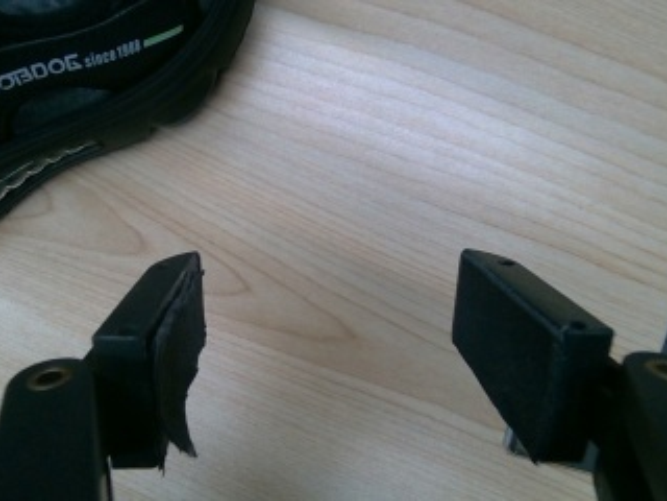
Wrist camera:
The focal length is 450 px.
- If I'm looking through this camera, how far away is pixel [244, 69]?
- 0.162 m
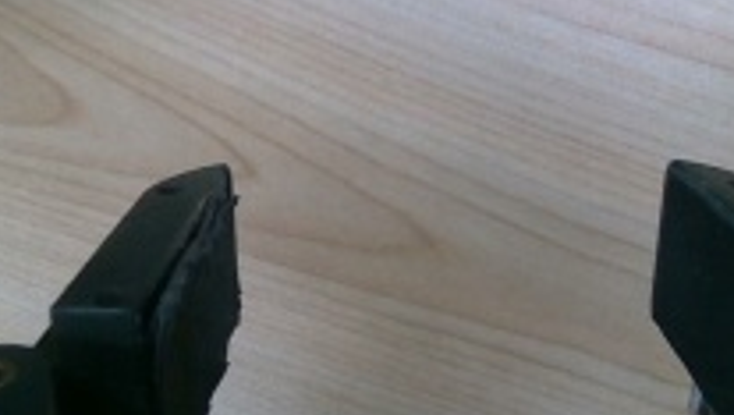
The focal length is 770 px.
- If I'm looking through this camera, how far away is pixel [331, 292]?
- 0.159 m
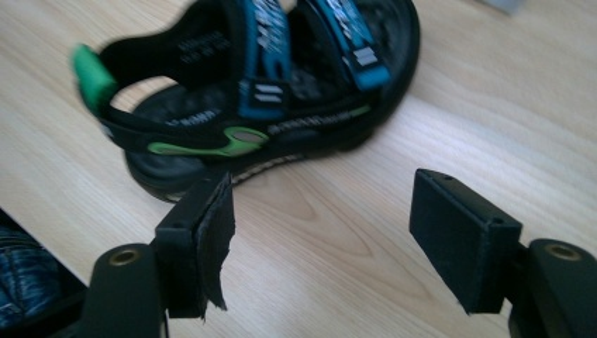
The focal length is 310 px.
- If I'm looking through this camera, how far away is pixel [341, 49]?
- 0.144 m
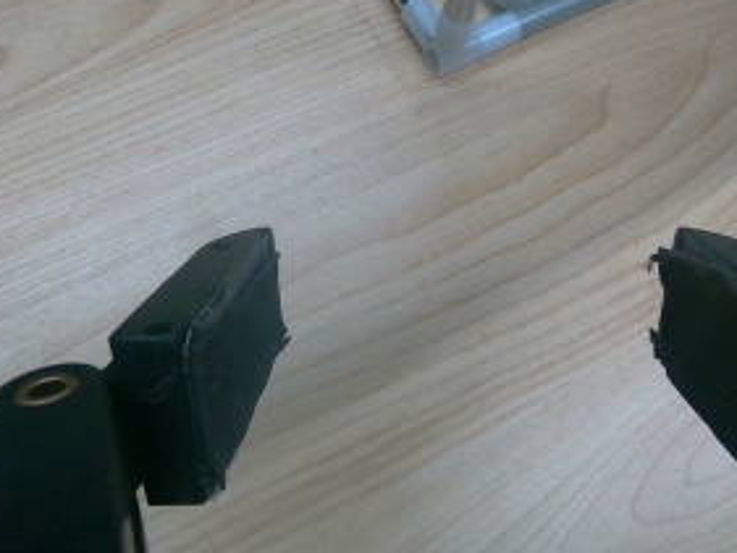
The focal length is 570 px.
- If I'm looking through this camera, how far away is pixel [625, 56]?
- 0.208 m
